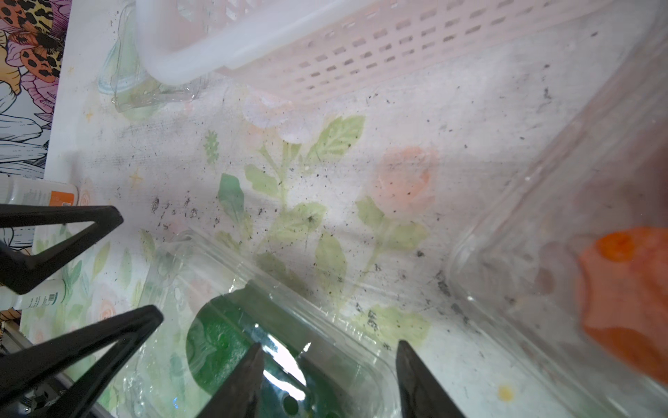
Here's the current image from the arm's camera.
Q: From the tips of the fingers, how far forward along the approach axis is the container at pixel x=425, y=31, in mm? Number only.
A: 90
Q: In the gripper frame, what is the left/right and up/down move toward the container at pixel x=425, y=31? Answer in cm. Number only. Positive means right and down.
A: (+5.1, -11.5)
